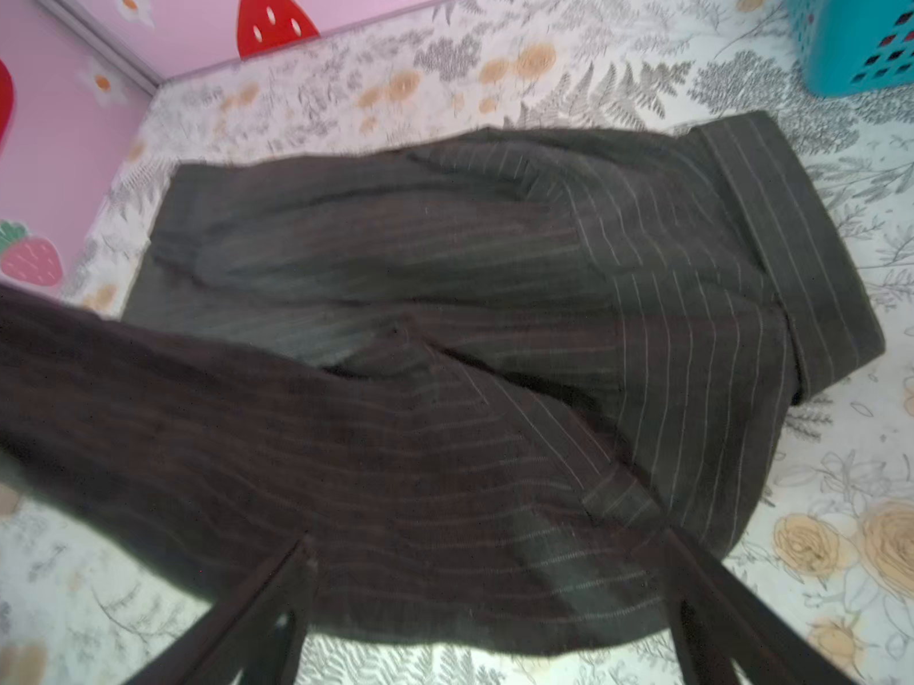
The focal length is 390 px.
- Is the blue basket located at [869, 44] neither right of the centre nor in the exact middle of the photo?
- no
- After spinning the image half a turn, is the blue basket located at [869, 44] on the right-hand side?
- no
